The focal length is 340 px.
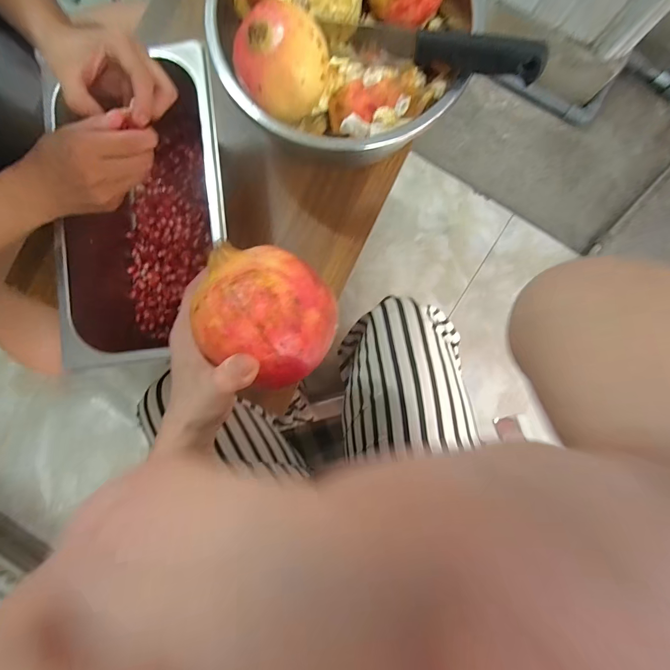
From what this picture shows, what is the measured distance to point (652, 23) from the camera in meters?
0.703

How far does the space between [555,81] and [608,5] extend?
0.540 feet

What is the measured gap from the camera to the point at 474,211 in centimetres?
90.1

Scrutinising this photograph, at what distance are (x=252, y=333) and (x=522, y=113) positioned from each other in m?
1.069

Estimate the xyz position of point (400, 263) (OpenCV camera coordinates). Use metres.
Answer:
(0.173, -0.187, 0.899)

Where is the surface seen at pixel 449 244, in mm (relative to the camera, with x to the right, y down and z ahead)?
(304, -239, 904)

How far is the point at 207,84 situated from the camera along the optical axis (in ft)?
1.136

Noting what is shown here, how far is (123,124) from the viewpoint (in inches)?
11.65

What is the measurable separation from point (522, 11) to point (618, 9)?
0.189 m

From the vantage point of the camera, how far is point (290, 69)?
30.6 cm

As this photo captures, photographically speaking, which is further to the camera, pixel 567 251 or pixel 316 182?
pixel 567 251

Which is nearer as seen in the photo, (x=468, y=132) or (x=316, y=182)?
(x=316, y=182)

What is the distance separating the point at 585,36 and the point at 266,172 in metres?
0.863

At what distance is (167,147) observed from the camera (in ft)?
1.405

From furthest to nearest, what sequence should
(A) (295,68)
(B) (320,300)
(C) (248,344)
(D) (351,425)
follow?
(D) (351,425)
(A) (295,68)
(B) (320,300)
(C) (248,344)

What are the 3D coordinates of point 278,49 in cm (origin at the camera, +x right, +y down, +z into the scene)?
(-4.9, -24.9, 29.7)

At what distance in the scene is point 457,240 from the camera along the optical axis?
0.902 m

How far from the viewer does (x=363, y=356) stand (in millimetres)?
493

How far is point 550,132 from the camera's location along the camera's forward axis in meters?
0.901

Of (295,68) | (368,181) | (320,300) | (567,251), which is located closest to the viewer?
(320,300)

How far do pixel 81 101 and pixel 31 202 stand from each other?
9.9 centimetres

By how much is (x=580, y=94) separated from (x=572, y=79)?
0.045 metres

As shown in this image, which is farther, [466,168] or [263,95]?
[466,168]
